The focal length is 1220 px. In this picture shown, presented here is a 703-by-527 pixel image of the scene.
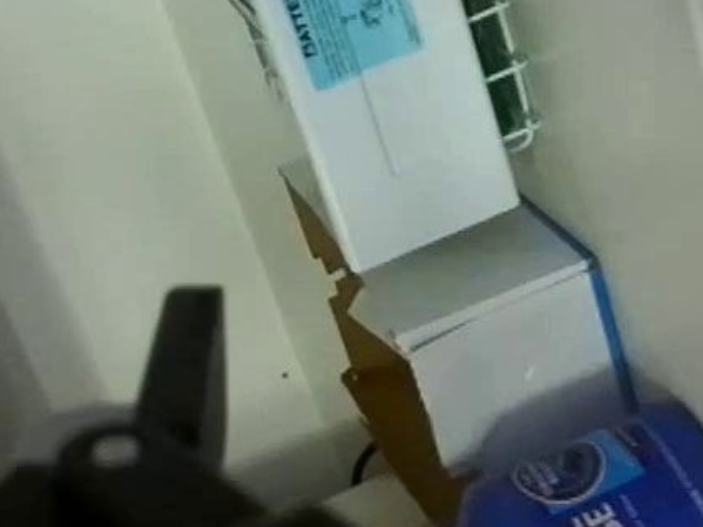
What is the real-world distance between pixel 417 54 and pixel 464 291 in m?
0.137

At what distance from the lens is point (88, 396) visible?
1.132 metres

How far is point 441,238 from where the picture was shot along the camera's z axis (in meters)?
0.720

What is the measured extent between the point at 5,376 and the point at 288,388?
265 millimetres

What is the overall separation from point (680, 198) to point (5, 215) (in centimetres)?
68.4

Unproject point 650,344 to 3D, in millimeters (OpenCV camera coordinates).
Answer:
(156, 42, 645)

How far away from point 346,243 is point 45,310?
0.525 m

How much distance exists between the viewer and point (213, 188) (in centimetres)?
109.4

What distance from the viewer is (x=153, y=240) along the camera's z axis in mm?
1096

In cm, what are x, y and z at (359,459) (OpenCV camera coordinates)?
(0.7, 19.5, 123.2)

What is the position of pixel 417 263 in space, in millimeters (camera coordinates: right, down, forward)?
(38, -1, 706)

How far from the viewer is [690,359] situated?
60.1 cm

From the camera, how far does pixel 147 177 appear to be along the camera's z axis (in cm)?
107.5

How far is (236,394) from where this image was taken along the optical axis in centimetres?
117.4

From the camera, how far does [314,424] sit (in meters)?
1.208

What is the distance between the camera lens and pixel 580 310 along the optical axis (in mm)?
683
